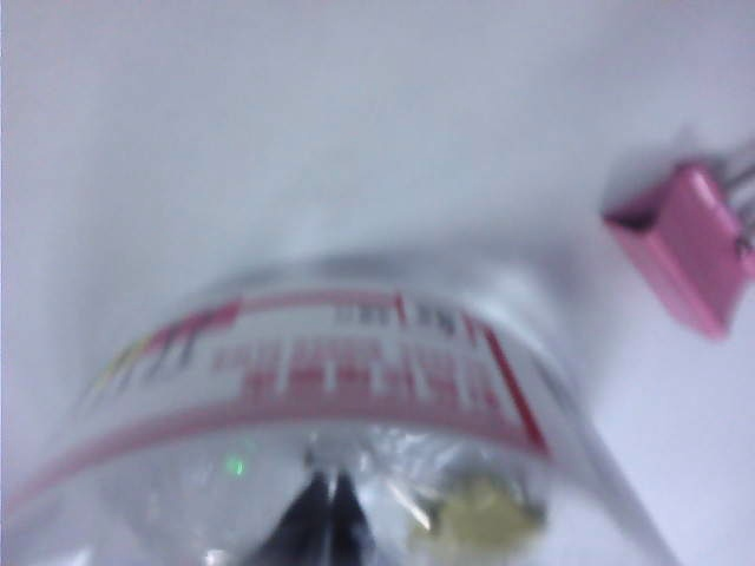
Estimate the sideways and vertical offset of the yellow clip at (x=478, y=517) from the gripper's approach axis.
right: 1.2 inches, down: 1.0 inches
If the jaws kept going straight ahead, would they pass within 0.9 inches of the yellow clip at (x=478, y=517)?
no
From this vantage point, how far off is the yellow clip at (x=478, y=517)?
roughly 4.8 inches
